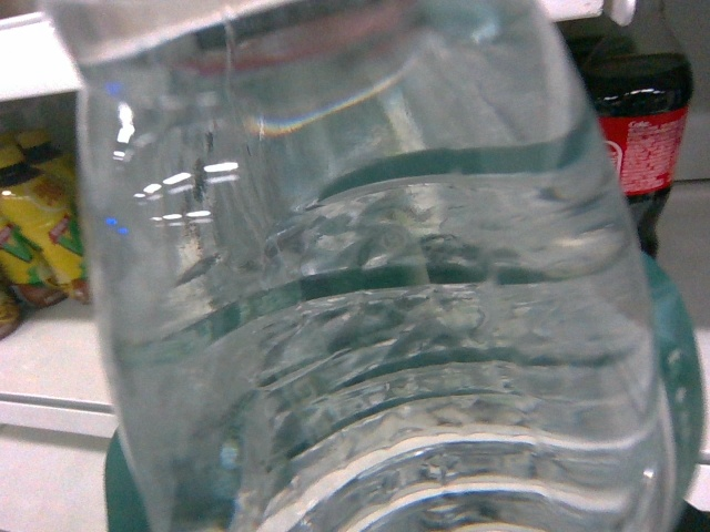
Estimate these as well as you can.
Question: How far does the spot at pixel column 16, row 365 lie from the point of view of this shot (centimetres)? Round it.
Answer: Estimated at 50 cm.

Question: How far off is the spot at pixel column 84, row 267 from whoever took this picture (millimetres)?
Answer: The spot at pixel column 84, row 267 sits about 545 mm away.

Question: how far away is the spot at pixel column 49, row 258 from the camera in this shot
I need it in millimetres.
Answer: Estimated at 531 mm.

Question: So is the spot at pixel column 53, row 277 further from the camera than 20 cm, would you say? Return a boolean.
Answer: true

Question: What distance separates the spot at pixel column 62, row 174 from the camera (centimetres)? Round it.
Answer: Looks like 53 cm.

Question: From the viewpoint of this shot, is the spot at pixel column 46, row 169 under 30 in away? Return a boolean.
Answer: true

